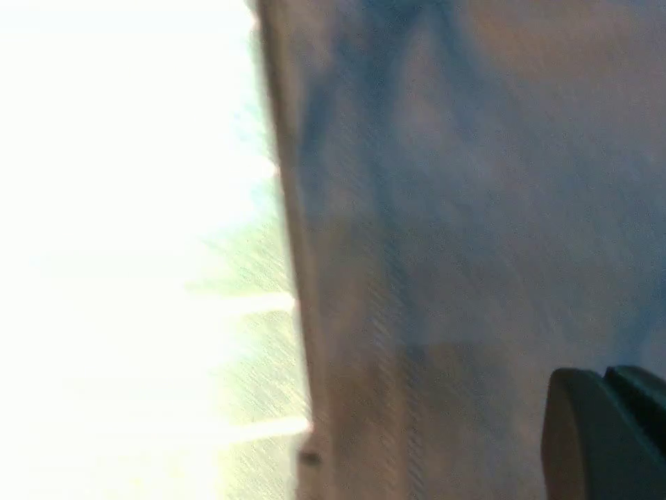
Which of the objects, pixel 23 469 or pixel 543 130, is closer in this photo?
pixel 543 130

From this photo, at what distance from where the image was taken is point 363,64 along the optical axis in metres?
0.177

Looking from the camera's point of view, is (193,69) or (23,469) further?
(23,469)

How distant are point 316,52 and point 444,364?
99 mm

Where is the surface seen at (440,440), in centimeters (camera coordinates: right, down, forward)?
(3.4, 5.9, 19.4)

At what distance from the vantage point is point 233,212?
0.607ft

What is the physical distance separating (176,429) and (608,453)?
0.144 meters

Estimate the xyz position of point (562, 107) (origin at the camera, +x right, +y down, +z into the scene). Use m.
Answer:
(0.065, -0.040, 0.177)

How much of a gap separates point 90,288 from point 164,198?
36 mm

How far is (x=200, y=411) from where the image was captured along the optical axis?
0.643 ft

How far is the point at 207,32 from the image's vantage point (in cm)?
17.6

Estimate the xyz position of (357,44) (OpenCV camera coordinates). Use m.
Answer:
(0.007, -0.057, 0.175)

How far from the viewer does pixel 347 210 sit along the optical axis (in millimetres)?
184

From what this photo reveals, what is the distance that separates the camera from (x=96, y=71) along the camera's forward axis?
179 mm

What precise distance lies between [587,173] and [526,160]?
19mm

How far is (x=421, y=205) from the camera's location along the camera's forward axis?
0.606 ft

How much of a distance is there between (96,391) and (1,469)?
1.62 inches

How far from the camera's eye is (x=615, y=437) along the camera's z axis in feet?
0.296

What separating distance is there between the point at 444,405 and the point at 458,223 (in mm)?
56

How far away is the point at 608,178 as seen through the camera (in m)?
0.181
